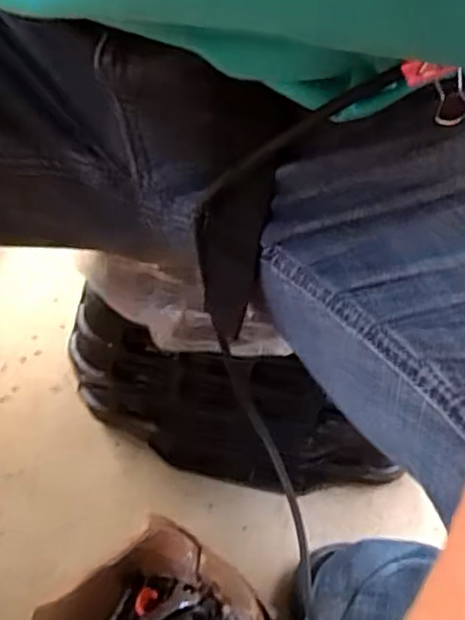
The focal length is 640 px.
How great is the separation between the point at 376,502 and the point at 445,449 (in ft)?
1.313

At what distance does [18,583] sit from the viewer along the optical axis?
523 mm

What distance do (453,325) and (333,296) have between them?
67mm

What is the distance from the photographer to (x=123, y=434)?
60.4 centimetres

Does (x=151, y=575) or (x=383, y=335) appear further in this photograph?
(x=151, y=575)

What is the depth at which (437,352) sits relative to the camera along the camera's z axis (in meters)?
0.194

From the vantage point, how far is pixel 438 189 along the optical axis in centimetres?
21.7

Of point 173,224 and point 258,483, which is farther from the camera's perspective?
point 258,483

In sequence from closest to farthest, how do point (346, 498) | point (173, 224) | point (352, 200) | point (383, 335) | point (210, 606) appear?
1. point (383, 335)
2. point (352, 200)
3. point (173, 224)
4. point (210, 606)
5. point (346, 498)

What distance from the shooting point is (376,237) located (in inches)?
9.24

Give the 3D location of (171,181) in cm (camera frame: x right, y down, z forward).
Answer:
(-2.7, -6.0, 31.2)

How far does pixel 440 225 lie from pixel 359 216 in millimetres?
37

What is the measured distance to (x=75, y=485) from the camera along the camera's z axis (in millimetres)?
578

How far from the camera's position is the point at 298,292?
27.3 centimetres

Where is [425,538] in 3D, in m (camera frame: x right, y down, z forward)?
(0.172, 0.203, 0.534)

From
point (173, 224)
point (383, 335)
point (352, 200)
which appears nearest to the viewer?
point (383, 335)

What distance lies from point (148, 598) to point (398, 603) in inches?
9.40

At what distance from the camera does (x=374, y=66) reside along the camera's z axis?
24.0 cm

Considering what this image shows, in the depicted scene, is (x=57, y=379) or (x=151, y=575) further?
(x=57, y=379)

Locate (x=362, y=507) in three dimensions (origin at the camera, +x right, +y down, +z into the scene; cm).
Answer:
(11.9, 18.1, 56.0)

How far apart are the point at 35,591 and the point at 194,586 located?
0.127 meters

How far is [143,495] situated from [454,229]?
1.438 feet

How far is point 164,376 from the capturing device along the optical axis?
523 mm
